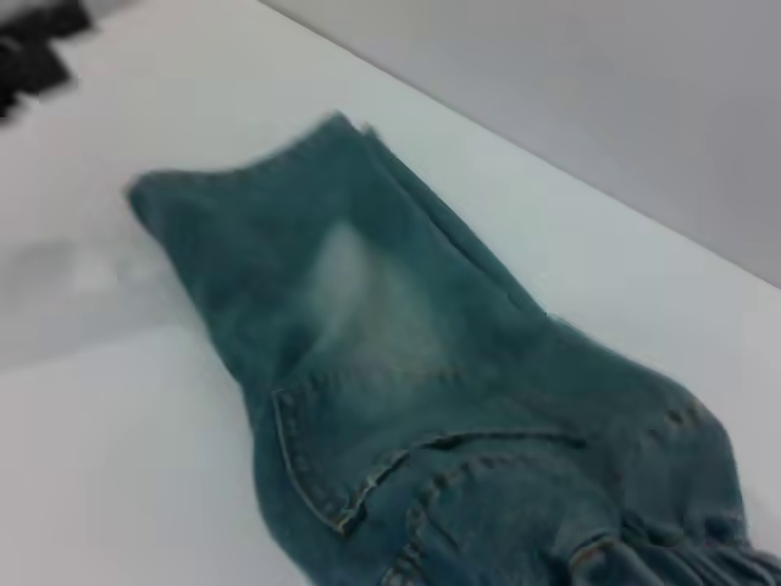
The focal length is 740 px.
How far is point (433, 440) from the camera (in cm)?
35.7
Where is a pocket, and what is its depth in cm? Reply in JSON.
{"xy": [350, 426], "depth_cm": 37.3}
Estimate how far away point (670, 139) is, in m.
0.404
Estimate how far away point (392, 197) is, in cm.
48.3
